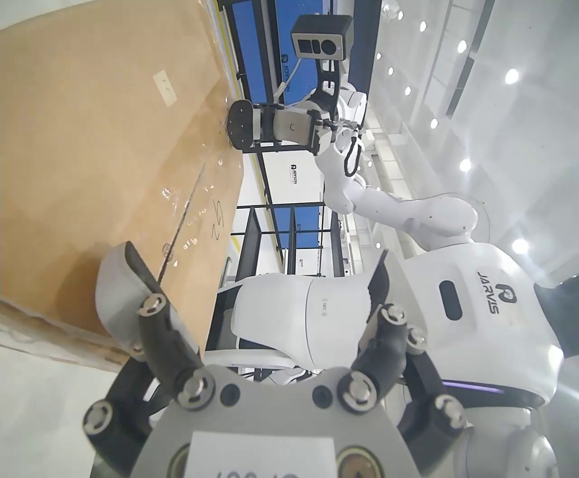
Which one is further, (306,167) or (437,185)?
(437,185)

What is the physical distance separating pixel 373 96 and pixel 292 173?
3.89 metres

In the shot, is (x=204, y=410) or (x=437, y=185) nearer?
(x=204, y=410)

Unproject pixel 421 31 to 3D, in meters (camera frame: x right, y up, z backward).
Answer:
(2.907, 4.246, -3.945)

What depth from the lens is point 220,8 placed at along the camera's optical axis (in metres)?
1.99

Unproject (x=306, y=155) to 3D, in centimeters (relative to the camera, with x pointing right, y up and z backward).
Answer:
(42.5, 127.4, -313.0)

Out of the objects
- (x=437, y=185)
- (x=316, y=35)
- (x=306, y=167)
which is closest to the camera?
(x=316, y=35)

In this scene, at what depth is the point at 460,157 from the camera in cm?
418.6

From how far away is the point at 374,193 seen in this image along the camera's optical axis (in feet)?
1.87

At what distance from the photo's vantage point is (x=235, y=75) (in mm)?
2464

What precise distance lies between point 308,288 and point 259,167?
3099 millimetres

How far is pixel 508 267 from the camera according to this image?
0.35 meters

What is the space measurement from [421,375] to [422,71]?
20.751ft

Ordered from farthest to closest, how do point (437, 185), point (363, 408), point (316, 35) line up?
point (437, 185)
point (316, 35)
point (363, 408)

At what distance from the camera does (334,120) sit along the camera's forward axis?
330 millimetres

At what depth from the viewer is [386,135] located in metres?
5.16

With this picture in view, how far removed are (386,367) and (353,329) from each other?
15.99 inches

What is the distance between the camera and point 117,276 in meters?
0.08

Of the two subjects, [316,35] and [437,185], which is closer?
[316,35]

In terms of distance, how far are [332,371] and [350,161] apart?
34.2 centimetres

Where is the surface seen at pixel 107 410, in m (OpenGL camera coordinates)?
(-0.051, -0.051, -0.061)

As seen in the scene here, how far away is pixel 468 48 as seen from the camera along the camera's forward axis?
335.7cm

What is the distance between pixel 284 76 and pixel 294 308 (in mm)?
2871
